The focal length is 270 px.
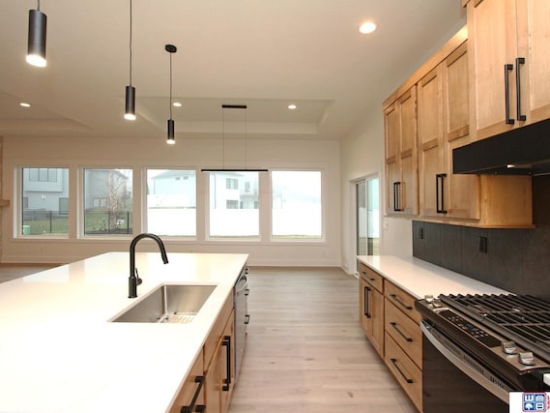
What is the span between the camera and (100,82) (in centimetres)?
350

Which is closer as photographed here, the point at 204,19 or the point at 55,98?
the point at 204,19

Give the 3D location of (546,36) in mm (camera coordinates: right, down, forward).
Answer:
(1124, -703, 1117)

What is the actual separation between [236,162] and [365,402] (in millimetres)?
5215

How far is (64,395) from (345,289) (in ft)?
14.2

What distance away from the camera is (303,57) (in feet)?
9.32

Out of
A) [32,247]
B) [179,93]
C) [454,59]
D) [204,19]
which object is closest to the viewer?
[454,59]

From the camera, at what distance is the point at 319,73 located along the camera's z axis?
10.4 feet

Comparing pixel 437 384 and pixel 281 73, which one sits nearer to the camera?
pixel 437 384

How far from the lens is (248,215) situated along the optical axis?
21.4ft

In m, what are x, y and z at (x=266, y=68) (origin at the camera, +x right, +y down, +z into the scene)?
(-0.09, -1.54, 3.06)

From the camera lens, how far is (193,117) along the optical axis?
5414mm

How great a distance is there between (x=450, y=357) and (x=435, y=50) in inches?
106

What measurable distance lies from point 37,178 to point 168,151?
10.7 ft

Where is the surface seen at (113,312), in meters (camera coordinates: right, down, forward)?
(-0.77, 0.51, 1.33)

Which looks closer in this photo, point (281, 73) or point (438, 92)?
point (438, 92)

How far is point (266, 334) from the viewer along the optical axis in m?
3.04

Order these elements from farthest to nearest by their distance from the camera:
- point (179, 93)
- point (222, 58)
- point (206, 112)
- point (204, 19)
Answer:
1. point (206, 112)
2. point (179, 93)
3. point (222, 58)
4. point (204, 19)

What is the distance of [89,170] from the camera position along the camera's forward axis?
6566 millimetres

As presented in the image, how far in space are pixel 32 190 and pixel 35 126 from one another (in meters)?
1.72

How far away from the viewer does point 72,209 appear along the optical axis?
6.44m

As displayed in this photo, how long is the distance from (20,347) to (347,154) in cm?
554

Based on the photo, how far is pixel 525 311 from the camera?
1.33m
